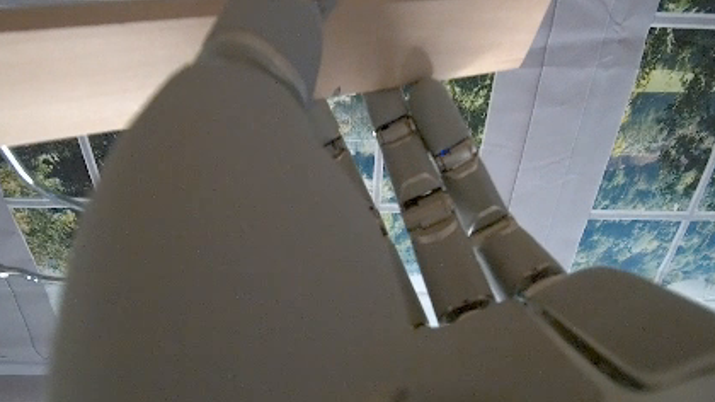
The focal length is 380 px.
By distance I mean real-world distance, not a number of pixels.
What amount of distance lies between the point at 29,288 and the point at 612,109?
772 millimetres

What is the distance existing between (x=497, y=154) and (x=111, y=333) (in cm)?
46.3

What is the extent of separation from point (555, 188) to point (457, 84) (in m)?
0.177

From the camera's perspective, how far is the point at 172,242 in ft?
0.150

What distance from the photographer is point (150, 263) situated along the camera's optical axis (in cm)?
4.4

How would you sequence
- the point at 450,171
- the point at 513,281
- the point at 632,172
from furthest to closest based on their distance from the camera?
the point at 632,172, the point at 450,171, the point at 513,281

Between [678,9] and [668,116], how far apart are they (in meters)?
0.102

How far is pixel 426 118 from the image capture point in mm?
147

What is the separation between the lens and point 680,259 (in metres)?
0.529

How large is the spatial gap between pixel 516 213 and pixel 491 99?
14.1cm

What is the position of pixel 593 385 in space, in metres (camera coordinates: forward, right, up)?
(0.048, 0.030, -0.022)

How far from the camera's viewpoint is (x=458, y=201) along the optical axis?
136 mm

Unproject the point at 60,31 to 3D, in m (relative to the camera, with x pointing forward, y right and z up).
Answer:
(0.100, -0.079, 0.041)

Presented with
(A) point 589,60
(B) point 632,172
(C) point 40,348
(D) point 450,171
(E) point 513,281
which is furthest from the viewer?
(C) point 40,348

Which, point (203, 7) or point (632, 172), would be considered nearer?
point (203, 7)

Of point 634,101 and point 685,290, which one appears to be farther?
point 685,290

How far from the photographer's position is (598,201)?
1.601 feet

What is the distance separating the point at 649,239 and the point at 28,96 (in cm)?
63.0

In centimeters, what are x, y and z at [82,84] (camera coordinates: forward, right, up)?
(11.0, -8.1, 3.1)

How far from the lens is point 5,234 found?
46.5 centimetres

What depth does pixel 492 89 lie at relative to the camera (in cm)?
42.8

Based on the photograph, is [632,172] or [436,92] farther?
[632,172]

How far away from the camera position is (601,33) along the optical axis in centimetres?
41.6
